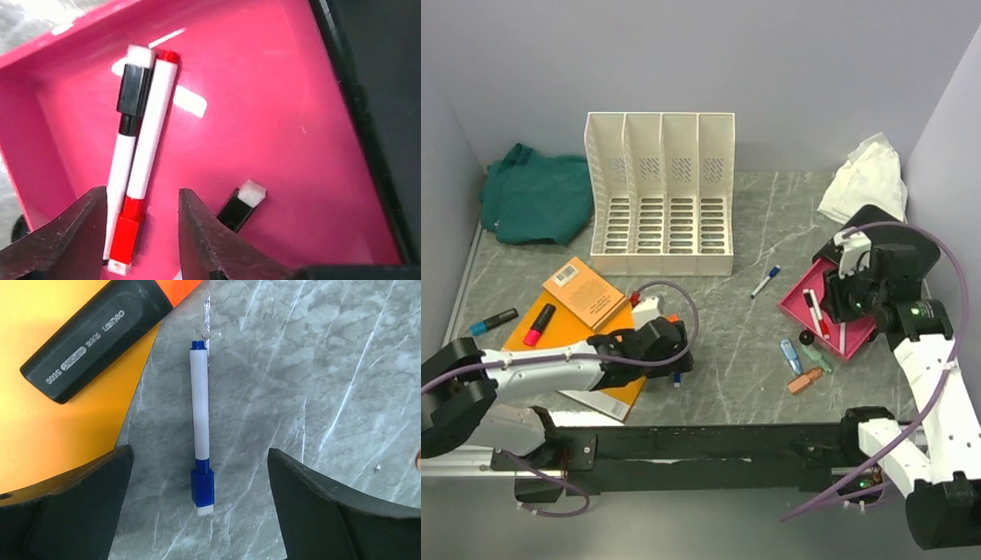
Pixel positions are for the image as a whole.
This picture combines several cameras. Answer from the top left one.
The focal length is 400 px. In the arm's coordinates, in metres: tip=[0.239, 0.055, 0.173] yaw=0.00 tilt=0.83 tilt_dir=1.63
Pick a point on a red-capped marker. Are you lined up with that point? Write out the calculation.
Red-capped marker: at (145, 160)
Spot straight below the gripper: (150, 181)
Offset right in the image ≈ -0.002 m
Offset up in the image ≈ 0.010 m
Image right, in the arm's axes = (cos(yaw), sin(yaw)) = (cos(0.00), sin(0.00)) = (1.000, 0.000)
Image up, in the arm's axes = (-sin(yaw), cos(yaw)) = (0.000, 1.000)
Move = offset right * image right + offset up * image up = -0.002 * (1.000, 0.000) + 0.010 * (0.000, 1.000) = (-0.002, 0.010) m
New position = tip + move = (0.239, 0.055) + (-0.002, 0.010) = (0.237, 0.065) m
Distance to move = sqrt((-0.002)^2 + 0.010^2) = 0.010 m
Lined up (within 0.02 m)? 0.010 < 0.02, so yes
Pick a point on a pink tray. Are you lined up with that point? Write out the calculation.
Pink tray: at (258, 57)
Spot straight below the gripper: (150, 181)
Offset right in the image ≈ 0.048 m
Offset up in the image ≈ 0.056 m
Image right, in the arm's axes = (cos(yaw), sin(yaw)) = (cos(0.00), sin(0.00)) = (1.000, 0.000)
Image up, in the arm's axes = (-sin(yaw), cos(yaw)) = (0.000, 1.000)
Move = offset right * image right + offset up * image up = 0.048 * (1.000, 0.000) + 0.056 * (0.000, 1.000) = (0.048, 0.056) m
New position = tip + move = (0.239, 0.055) + (0.048, 0.056) = (0.287, 0.111) m
Distance to move = sqrt(0.048^2 + 0.056^2) = 0.074 m
Lined up (within 0.02 m)? 0.074 >= 0.02, so no
